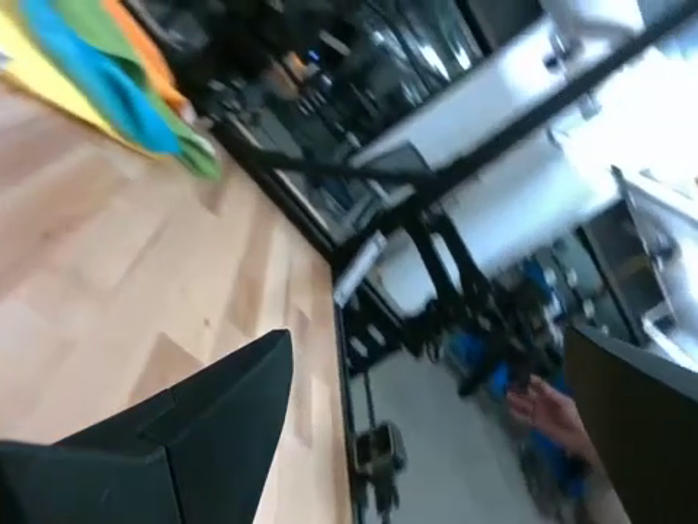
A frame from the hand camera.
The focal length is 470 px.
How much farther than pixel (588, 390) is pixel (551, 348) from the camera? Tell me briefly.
My estimate is 70.1 centimeters.

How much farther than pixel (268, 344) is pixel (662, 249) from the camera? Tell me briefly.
My estimate is 427.8 centimeters.

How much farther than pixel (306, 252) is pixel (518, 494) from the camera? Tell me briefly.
My estimate is 332.8 centimeters.

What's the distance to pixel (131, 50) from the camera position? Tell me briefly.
Somewhere near 52.1 centimeters.

